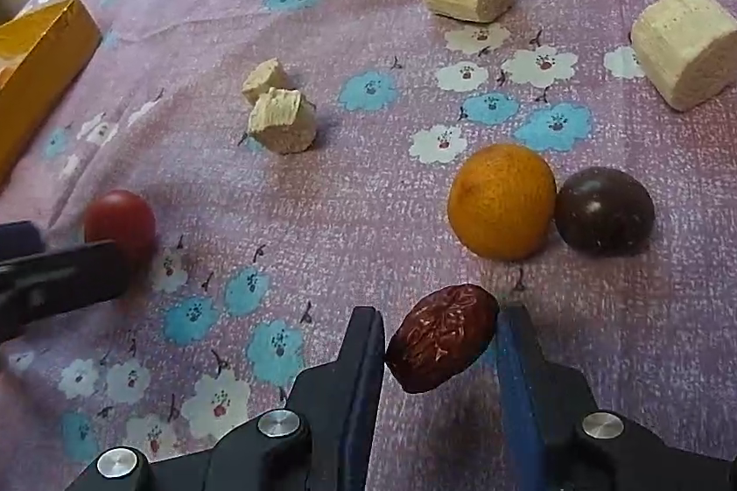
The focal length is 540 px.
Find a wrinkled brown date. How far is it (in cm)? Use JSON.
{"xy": [444, 337], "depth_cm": 11.9}
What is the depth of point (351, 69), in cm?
22.7
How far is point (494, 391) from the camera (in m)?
0.132
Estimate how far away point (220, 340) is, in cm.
16.0
